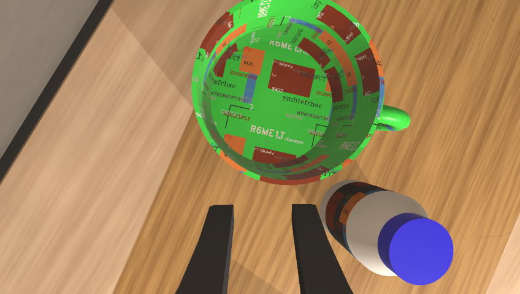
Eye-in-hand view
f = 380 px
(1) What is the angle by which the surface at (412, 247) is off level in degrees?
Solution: 0
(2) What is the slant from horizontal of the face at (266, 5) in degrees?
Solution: 89
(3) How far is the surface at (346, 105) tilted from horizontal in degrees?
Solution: 87
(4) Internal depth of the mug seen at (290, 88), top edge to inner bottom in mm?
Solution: 72
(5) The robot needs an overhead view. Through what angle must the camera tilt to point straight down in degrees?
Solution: 5
